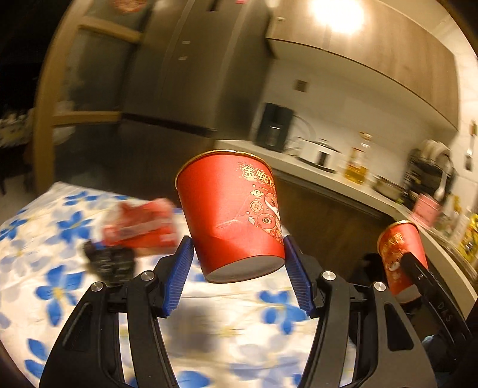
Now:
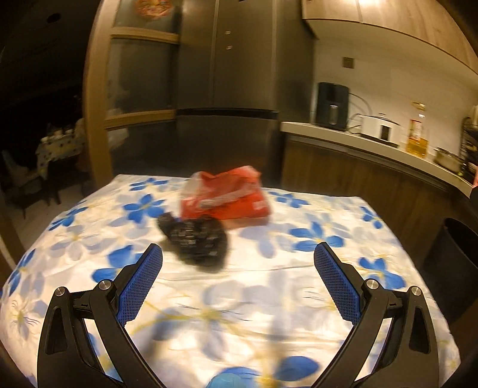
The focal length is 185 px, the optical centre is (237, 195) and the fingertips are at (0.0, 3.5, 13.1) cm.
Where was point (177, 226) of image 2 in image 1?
[98, 253]
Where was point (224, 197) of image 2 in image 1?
[140, 226]
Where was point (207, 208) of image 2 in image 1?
[123, 237]
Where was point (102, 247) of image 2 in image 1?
[41, 265]
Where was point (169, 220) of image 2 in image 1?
[91, 247]
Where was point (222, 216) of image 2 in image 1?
[136, 244]
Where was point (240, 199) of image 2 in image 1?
[151, 232]
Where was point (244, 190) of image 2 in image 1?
[155, 224]
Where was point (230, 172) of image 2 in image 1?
[145, 206]
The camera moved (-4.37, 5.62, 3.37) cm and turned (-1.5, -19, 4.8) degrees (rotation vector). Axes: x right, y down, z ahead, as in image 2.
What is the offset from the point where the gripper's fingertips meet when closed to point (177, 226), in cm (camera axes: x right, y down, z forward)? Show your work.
Match in image 1: (98, 253)
Lens distortion: too large to triangulate
Depth ≈ 23.0 cm
Right of the camera ≈ -7.8 cm
Down from the camera ≈ 4.0 cm
Offset = (right, down, depth) − fingertips = (-7.8, 4.0, 23.0) − (0.0, 3.5, 13.1) = (-7.8, 0.5, 9.9) cm
If I closed now, would that point be between the fingertips? no
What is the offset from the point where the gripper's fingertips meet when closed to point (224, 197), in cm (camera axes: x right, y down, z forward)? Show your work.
Match in image 1: (140, 226)
Lens distortion: too large to triangulate
Depth ≈ 28.2 cm
Right of the camera = (x − centre x) × depth ÷ focal length = (224 − 237) × 28.2 ÷ 185 = -2.0 cm
Down from the camera = (y − centre y) × depth ÷ focal length = (197 − 195) × 28.2 ÷ 185 = 0.3 cm
Offset = (right, down, depth) − fingertips = (-2.0, 0.3, 28.2) − (0.0, 3.5, 13.1) = (-2.0, -3.2, 15.1) cm
If I closed now, would that point be between the fingertips? no
